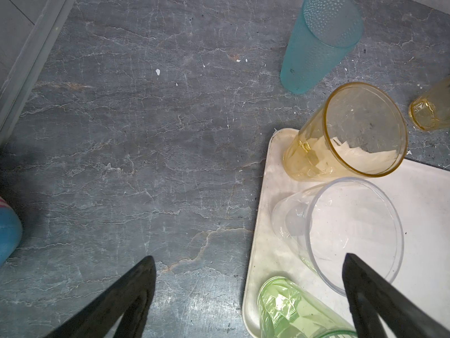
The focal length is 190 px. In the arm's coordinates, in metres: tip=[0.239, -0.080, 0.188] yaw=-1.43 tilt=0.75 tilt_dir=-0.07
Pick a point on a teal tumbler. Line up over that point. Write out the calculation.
Teal tumbler: at (315, 40)
Spot straight below the gripper: (225, 234)
Error right in the image ≈ 0.088 m
Error up in the image ≈ 0.206 m
Image right, in the arm's axes = (cos(yaw), sin(yaw)) = (cos(-1.43), sin(-1.43)) = (0.140, -0.990)
Image up, in the arm's axes = (-sin(yaw), cos(yaw)) = (0.990, 0.140)
Move = error right × image right + error up × image up = 0.088 × (0.140, -0.990) + 0.206 × (0.990, 0.140) = (0.216, -0.058) m
Target = tip + move = (0.239, -0.080) + (0.216, -0.058) = (0.455, -0.138) m
Distance to move = √(0.216² + (-0.058)²) = 0.224 m
Already lined up (within 0.02 m)? 0.224 ≥ 0.02, so no
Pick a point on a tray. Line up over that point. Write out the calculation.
Tray: at (438, 279)
Spot straight below the gripper: (225, 234)
Error right in the image ≈ 0.340 m
Error up in the image ≈ -0.071 m
Image right, in the arm's axes = (cos(yaw), sin(yaw)) = (cos(-1.43), sin(-1.43)) = (0.140, -0.990)
Image up, in the arm's axes = (-sin(yaw), cos(yaw)) = (0.990, 0.140)
Move = error right × image right + error up × image up = 0.340 × (0.140, -0.990) + (-0.071) × (0.990, 0.140) = (-0.023, -0.347) m
Target = tip + move = (0.239, -0.080) + (-0.023, -0.347) = (0.216, -0.427) m
Distance to move = √((-0.023)² + (-0.347)²) = 0.348 m
Already lined up (within 0.02 m)? 0.348 ≥ 0.02, so no
